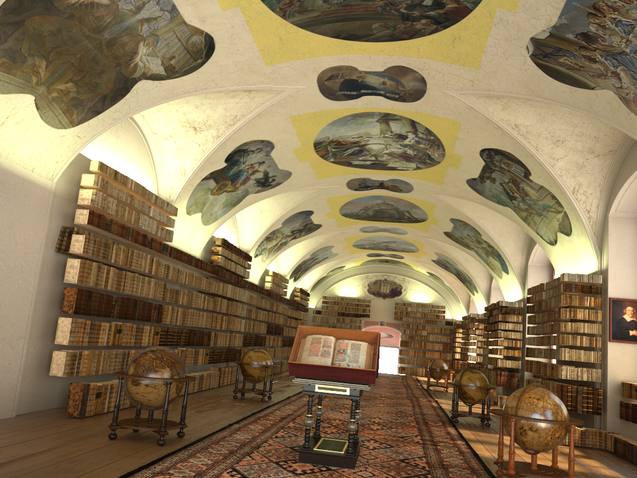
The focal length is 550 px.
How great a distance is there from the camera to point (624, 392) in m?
11.9

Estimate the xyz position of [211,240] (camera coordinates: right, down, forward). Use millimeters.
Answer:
(-3712, -328, 19078)

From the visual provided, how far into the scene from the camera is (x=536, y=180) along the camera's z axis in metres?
13.8

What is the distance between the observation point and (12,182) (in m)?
9.08

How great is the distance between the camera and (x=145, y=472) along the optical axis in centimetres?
663

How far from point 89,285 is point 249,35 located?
220 inches

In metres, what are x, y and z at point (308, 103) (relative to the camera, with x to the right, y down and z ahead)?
(-0.23, -3.52, 13.22)

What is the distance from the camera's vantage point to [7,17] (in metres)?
7.50

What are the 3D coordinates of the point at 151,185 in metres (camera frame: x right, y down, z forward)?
(-4.32, -1.68, 14.27)

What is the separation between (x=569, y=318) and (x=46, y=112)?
12003 mm

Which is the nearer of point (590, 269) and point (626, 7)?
point (626, 7)

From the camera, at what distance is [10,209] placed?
357 inches

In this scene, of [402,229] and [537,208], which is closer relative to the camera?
[537,208]

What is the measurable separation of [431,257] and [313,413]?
19.7 m

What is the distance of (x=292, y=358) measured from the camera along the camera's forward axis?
7.93 metres

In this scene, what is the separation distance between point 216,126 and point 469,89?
598 centimetres

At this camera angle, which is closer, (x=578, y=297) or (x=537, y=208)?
(x=578, y=297)

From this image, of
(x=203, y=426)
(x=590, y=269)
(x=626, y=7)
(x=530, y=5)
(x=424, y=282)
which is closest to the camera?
(x=626, y=7)

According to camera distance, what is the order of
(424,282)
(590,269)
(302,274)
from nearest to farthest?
(590,269) → (302,274) → (424,282)

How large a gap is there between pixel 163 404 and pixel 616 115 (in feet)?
29.3

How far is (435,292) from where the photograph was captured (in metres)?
38.4

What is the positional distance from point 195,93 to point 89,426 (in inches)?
263

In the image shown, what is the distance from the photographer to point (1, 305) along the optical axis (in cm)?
901
